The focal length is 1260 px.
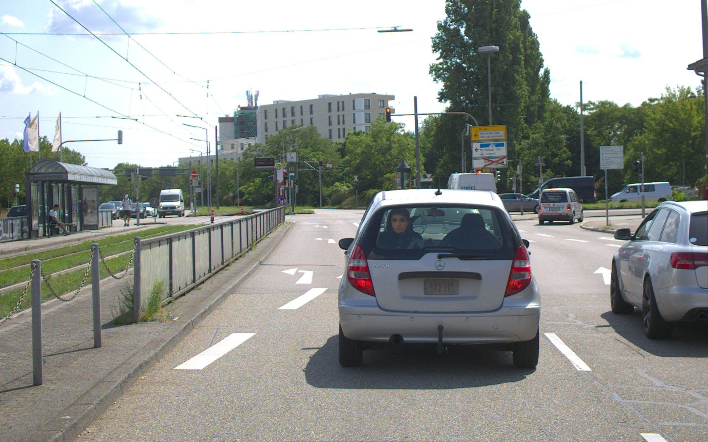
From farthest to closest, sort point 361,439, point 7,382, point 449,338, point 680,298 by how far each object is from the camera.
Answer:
point 680,298, point 449,338, point 7,382, point 361,439

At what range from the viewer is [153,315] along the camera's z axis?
46.0 feet

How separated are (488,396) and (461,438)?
176 cm

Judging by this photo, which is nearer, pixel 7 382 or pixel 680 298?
pixel 7 382

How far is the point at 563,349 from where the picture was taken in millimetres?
12713

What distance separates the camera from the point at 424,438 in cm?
792

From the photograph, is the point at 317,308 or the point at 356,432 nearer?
the point at 356,432

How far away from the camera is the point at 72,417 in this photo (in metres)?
8.18

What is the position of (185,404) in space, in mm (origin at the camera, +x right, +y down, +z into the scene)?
(-1218, 1364, 9241)

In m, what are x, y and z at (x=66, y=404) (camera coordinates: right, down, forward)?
(-1.93, 1.27, 8.56)

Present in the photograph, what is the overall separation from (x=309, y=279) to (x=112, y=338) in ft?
34.1

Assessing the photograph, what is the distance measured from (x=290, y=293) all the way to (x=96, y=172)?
117 ft

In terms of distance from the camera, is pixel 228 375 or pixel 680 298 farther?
pixel 680 298

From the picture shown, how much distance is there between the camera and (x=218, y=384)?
33.4 feet

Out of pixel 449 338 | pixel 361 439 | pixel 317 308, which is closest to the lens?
pixel 361 439

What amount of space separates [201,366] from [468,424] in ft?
11.3

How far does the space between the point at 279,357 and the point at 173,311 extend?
3.54 metres

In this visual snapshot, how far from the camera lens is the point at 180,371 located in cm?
1096

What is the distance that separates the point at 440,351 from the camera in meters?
10.6

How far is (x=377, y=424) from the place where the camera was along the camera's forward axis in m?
8.45

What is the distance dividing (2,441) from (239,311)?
933 cm

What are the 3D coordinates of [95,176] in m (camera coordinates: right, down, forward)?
(-10.80, -1.66, 53.21)

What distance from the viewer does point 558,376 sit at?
1067 centimetres
